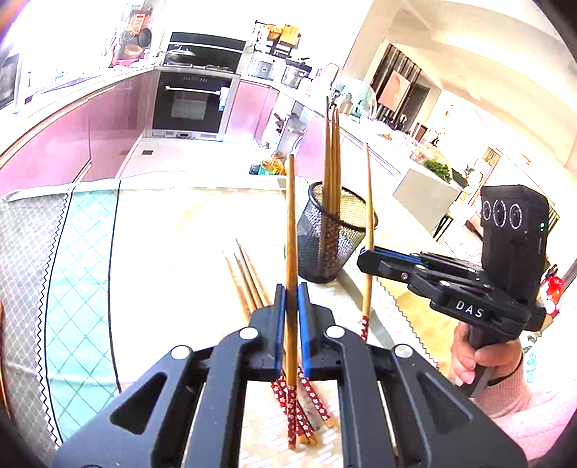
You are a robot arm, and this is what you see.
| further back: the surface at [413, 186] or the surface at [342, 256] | the surface at [413, 186] |
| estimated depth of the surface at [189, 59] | 61.4 inches |
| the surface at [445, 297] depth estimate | 4.4 inches |
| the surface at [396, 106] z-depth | 121.0 inches |
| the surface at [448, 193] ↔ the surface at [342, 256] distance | 41.5 inches |
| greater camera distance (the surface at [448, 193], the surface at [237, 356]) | the surface at [448, 193] |
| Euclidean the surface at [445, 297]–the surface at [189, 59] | 101.4 inches |
